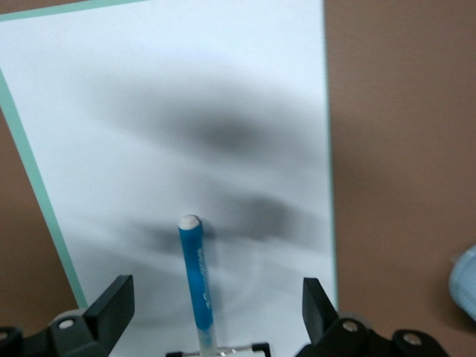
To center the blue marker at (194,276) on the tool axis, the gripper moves 2 centimeters left and 2 centimeters down.
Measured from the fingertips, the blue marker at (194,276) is 6 centimeters away.
